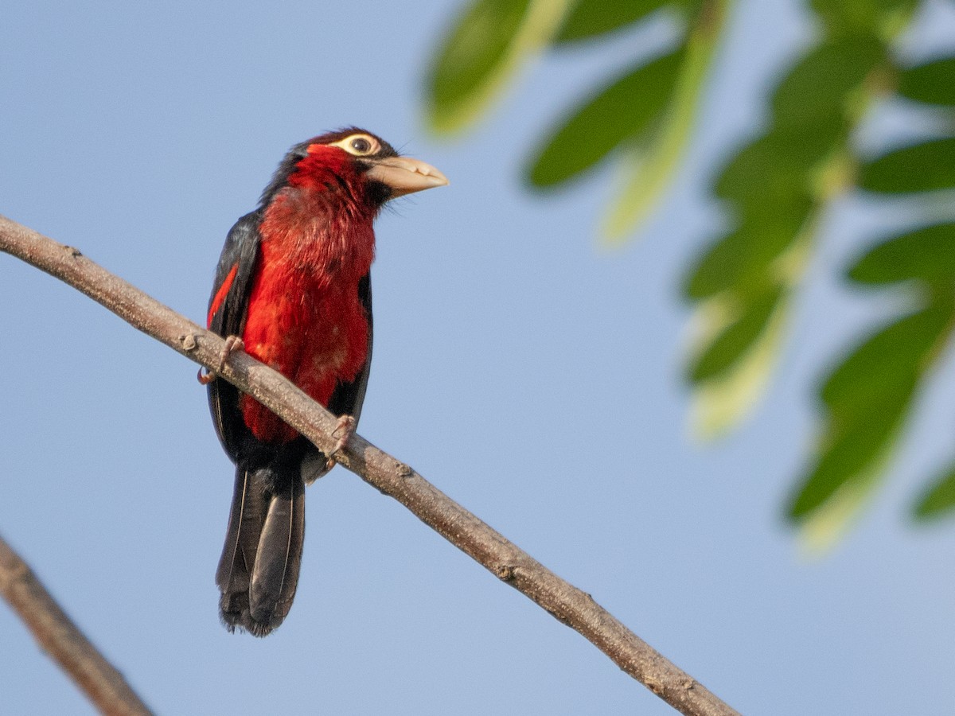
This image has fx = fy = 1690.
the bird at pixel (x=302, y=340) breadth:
6.5 cm
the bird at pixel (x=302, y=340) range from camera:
66.6 cm
